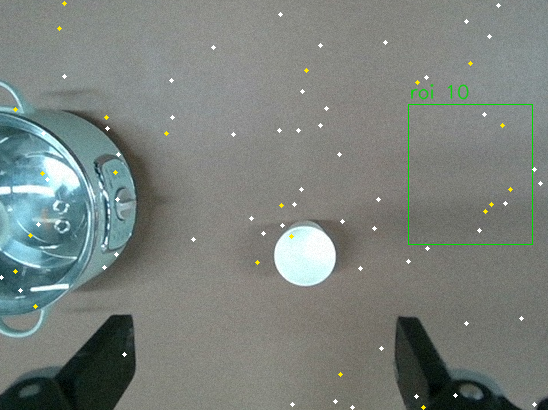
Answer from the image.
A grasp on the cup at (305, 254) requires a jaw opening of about 0.078 m.
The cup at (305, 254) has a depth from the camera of 0.548 m.
